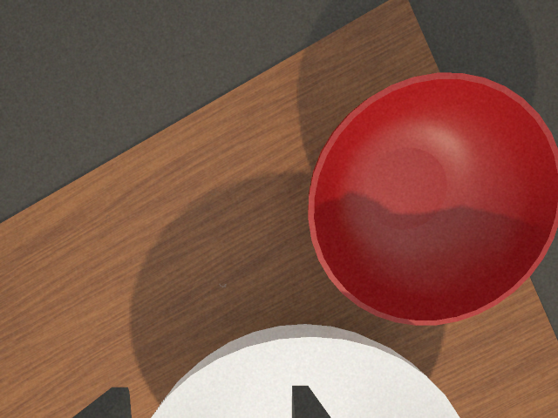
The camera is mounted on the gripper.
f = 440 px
What's the camera depth reading for the bowl at 435,198?
A: 28.3 cm
B: 43.2 cm
A: 28.3 cm
Give me the range from the camera to the spot at pixel 6,237.
A: 14.4 cm
B: 28.1 cm
B: 28.1 cm
What distance separates the spot at pixel 0,222 from the camera?
A: 40.3 cm
B: 57.9 cm
C: 28.0 cm
D: 83.2 cm
C: 28.0 cm
Find the distance between the bowl at 435,198 and the spot at pixel 101,204.
A: 12.5 cm
B: 21.2 cm
B: 21.2 cm
How far does the spot at pixel 389,205 sit from the spot at pixel 129,255?
A: 27.2 cm
B: 17.1 cm
B: 17.1 cm
depth from camera for the spot at pixel 106,45
A: 13.1 cm
B: 25.9 cm
B: 25.9 cm
camera to the spot at pixel 129,255 distance pls
A: 28.7 cm
B: 15.9 cm
A: 28.7 cm
